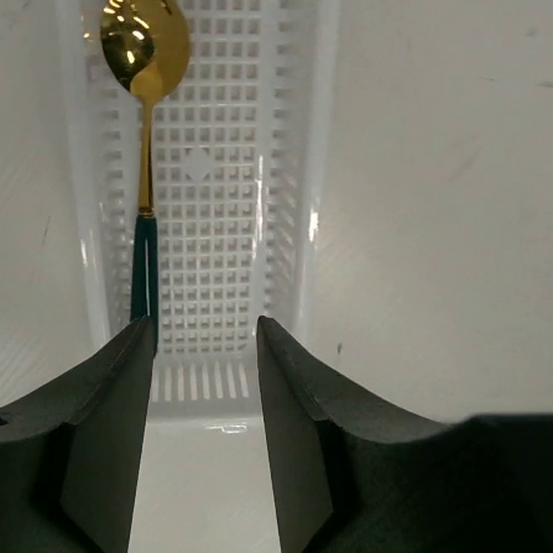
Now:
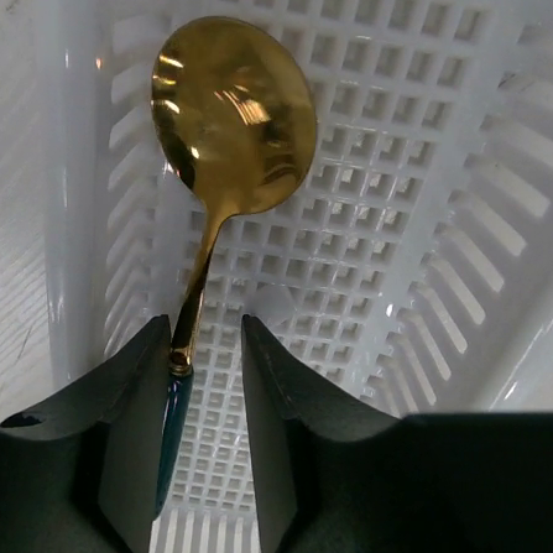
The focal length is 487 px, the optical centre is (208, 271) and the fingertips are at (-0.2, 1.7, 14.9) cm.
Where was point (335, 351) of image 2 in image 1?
[243, 190]
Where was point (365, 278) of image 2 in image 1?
[246, 134]
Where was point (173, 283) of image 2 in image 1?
[134, 160]
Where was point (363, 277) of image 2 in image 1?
[245, 134]
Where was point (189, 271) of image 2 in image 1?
[141, 148]
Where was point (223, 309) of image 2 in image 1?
[168, 171]
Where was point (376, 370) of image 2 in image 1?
[270, 198]
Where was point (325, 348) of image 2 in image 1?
[237, 188]
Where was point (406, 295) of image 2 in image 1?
[272, 139]
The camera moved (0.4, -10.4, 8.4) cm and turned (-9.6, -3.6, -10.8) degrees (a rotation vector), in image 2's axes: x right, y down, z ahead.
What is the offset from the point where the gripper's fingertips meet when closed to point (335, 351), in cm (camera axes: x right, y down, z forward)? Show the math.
Match in image 1: (243, 190)
Lens distortion: small
Without the rotation = (243, 190) rotated by (9.6, 3.6, 10.8) degrees = (299, 114)
Parallax in y = 114 − 351 = -237 px
Pixels from centre = 114 − 271 = -157 px
Depth = (focal length × move down − pixels from centre × move ahead) / parallax = (487 × (-10.4) − (-157) × 8.4) / (-237) = (-5064.8 − (-1318.8)) / (-237) = -3746 / (-237) = 15.8 cm
Right of the camera = (x − centre x) × depth / focal length = (335 − 208) × 15.8 / 487 = 4.1 cm
Down from the camera = (y − centre y) × depth / focal length = (351 − 271) × 15.8 / 487 = 2.6 cm
Offset = (right, down, depth) − fingertips = (4.1, 2.6, 15.8) − (-0.2, 1.7, 14.9) = (4.3, 0.9, 0.9) cm
Between the fingers? maybe
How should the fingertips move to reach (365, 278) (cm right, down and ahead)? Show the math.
Match in image 1: (246, 134)
Lens distortion: small
Without the rotation = (246, 134) rotated by (9.6, 3.6, 10.8) degrees = (315, 53)
Parallax in y = 53 − 278 = -225 px
Pixels from centre = 53 − 271 = -218 px
Depth = (focal length × move down − pixels from centre × move ahead) / parallax = (487 × (-10.4) − (-218) × 8.4) / (-225) = (-5064.8 − (-1831.2)) / (-225) = -3233.6 / (-225) = 14.4 cm
Right of the camera = (x − centre x) × depth / focal length = (365 − 208) × 14.4 / 487 = 4.6 cm
Down from the camera = (y − centre y) × depth / focal length = (278 − 271) × 14.4 / 487 = 0.2 cm
Offset = (right, down, depth) − fingertips = (4.6, 0.2, 14.4) − (-0.2, 1.7, 14.9) = (4.8, -1.5, -0.5) cm
Between the fingers? maybe
